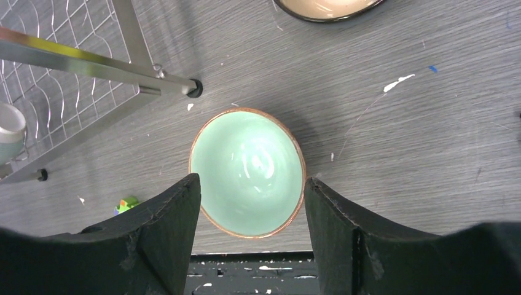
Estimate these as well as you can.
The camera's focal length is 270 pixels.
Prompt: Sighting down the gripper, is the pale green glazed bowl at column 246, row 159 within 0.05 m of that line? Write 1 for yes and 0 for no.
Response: 0

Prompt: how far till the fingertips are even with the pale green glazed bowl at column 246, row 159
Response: 3.7 in.

